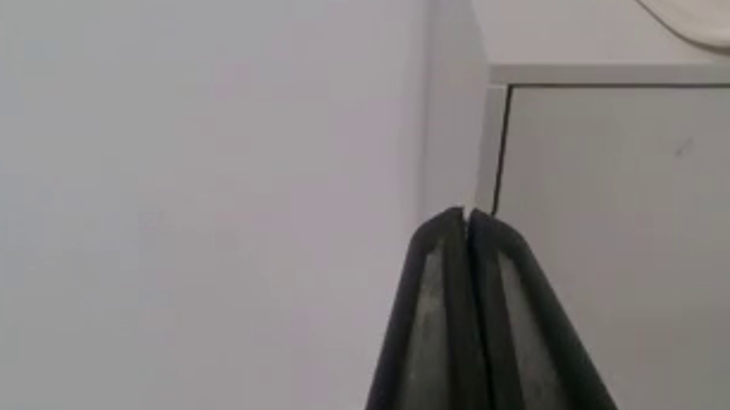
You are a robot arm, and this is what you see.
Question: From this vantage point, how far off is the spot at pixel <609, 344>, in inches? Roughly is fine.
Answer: 15 in from the camera.

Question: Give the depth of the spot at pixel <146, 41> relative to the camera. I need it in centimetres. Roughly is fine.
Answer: The spot at pixel <146, 41> sits about 54 cm away.

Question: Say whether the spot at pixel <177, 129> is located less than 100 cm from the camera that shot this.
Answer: Yes

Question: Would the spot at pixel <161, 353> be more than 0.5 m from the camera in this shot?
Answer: Yes

